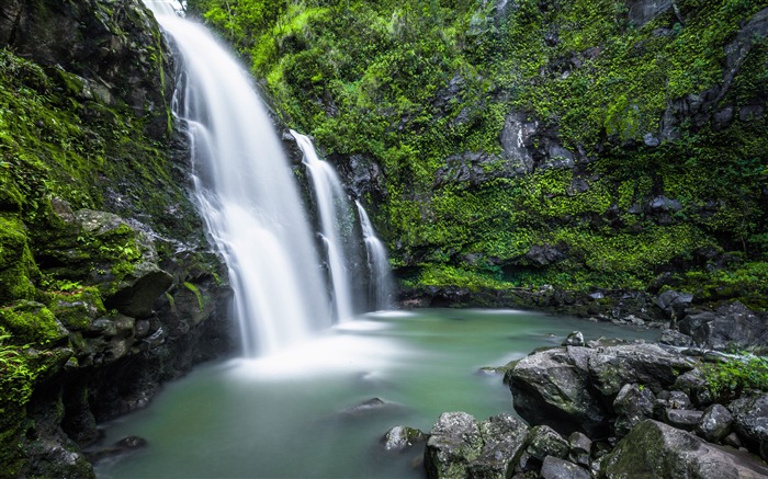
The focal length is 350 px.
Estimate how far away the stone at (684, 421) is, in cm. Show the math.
Edge pixels: (665, 414), (702, 417)
Physical size ≈ 31.4 cm
Size in pixels = √((702 - 665)² + (417 - 414)²) = 37 px
Depth = focal length · physical size / size in pixels = 350 · 31.4 / 37 = 297.0 cm
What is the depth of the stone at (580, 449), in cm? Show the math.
Edge pixels: (580, 432), (580, 465)
Physical size ≈ 29.6 cm
Size in pixels = 465 - 432 = 33 px
Depth = focal length · physical size / size in pixels = 350 · 29.6 / 33 = 313.9 cm
